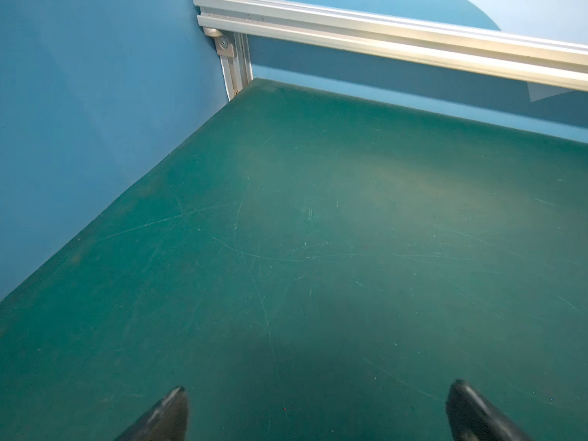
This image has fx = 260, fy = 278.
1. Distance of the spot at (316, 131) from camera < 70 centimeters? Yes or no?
yes
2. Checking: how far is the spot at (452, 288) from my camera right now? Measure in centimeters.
17.9 centimeters
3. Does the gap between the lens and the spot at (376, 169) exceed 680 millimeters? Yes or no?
no
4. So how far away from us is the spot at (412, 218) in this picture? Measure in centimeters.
22.6 centimeters
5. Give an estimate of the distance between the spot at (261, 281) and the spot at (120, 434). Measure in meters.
0.107 meters
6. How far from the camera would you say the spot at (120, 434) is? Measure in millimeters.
133 millimeters
